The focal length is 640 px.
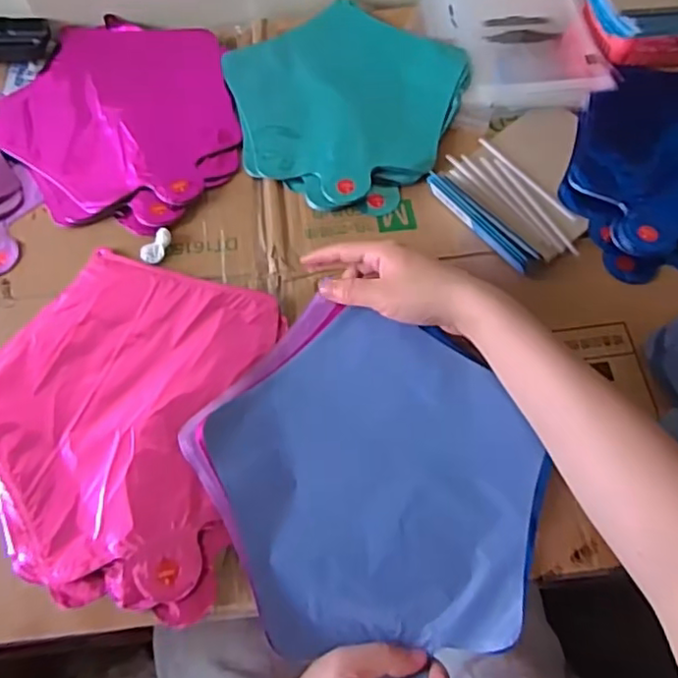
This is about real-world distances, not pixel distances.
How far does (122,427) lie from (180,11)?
0.472 m

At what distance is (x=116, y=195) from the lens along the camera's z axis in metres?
0.565

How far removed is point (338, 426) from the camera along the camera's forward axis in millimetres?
480

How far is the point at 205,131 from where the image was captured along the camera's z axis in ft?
1.958

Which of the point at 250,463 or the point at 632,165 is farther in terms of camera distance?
the point at 632,165

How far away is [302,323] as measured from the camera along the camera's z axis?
0.499 m

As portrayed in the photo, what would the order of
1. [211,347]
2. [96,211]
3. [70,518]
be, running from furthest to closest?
1. [96,211]
2. [211,347]
3. [70,518]

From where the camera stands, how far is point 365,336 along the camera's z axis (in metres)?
0.491

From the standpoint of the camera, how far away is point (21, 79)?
64.5 centimetres

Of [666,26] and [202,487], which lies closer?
[202,487]

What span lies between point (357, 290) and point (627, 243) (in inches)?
9.54

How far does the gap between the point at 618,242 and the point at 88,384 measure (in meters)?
0.447

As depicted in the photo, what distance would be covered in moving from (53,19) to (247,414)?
0.502 m

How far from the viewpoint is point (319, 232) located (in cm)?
55.6

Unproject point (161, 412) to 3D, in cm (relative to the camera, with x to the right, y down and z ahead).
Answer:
(-13.3, 5.2, 48.5)

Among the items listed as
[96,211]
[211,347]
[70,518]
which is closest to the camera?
[70,518]

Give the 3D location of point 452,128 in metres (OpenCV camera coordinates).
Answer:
(0.111, -0.208, 0.611)

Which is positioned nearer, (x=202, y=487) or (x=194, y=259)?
(x=202, y=487)

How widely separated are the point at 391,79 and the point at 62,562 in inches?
19.40

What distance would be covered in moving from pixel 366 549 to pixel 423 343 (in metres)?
0.150

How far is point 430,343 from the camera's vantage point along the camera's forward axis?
19.22 inches

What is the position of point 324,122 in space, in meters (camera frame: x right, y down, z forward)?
(-0.014, -0.208, 0.592)

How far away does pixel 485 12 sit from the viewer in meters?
0.667
